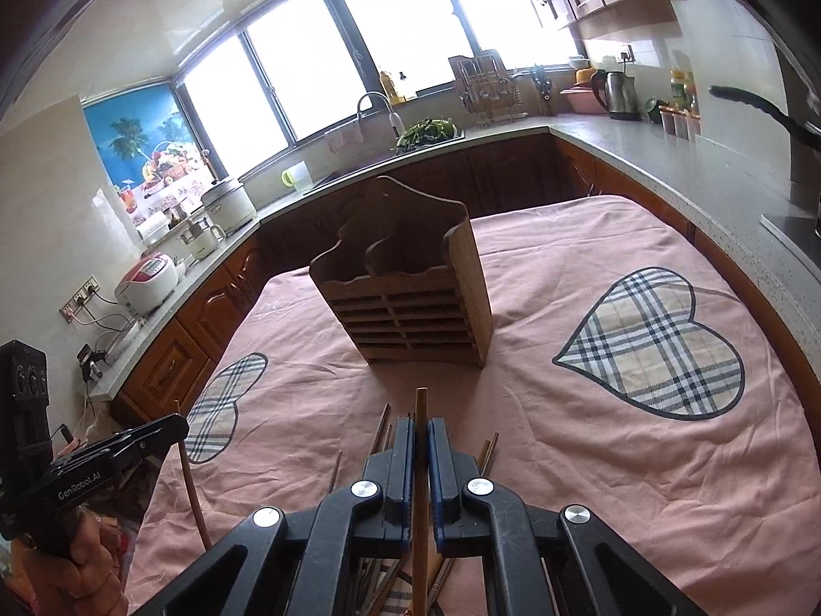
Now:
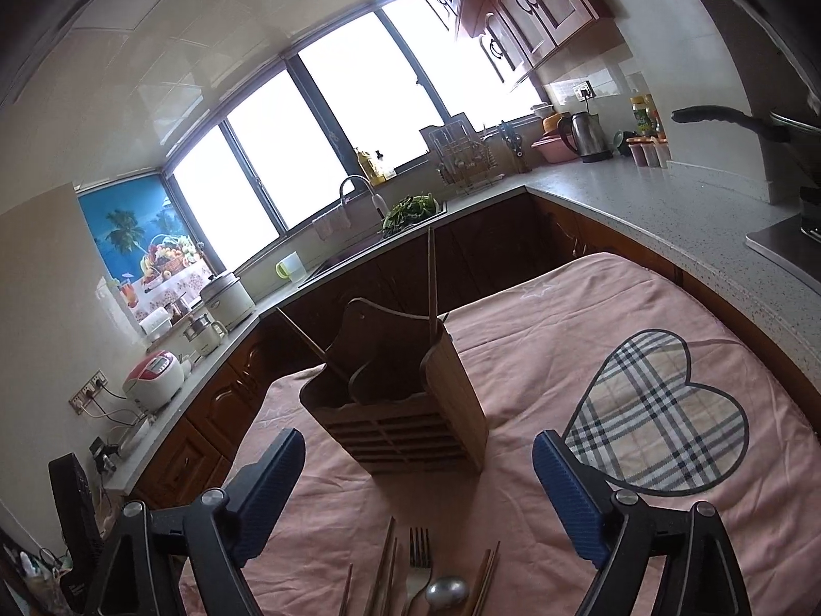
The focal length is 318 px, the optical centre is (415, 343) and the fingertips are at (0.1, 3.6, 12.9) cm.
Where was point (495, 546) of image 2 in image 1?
[494, 438]
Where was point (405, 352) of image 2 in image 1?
[425, 231]
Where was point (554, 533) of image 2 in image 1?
[555, 433]
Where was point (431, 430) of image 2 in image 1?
[441, 311]
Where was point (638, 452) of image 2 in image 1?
[640, 370]
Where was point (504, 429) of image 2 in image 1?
[510, 330]
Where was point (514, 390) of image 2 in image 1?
[521, 295]
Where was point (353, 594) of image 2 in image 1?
[339, 484]
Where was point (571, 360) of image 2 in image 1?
[580, 278]
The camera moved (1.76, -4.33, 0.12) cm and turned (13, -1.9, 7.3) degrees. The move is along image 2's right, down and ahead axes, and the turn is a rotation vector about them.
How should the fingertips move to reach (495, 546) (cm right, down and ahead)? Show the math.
Match in image 1: (494, 438)
Lens distortion: too large to triangulate
Depth by eye ≈ 20.6 cm
Right of the camera ≈ 6.3 cm
Down from the camera ≈ 15.9 cm
Offset = (right, down, depth) - fingertips = (6.3, 15.9, 20.6) - (0.1, 3.6, 12.9) = (6.2, 12.3, 7.7) cm
Between the fingers? no
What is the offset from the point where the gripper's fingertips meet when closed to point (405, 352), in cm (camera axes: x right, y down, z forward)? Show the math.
Match in image 1: (425, 231)
Lens distortion: too large to triangulate
Depth by eye ≈ 28.3 cm
Right of the camera = (x - centre x) · depth / focal length = (405 - 415) · 28.3 / 318 = -0.9 cm
Down from the camera = (y - centre y) · depth / focal length = (352 - 343) · 28.3 / 318 = 0.8 cm
Offset = (right, down, depth) - fingertips = (-0.9, 0.8, 28.3) - (0.1, 3.6, 12.9) = (-1.0, -2.8, 15.4) cm
Between the fingers? no
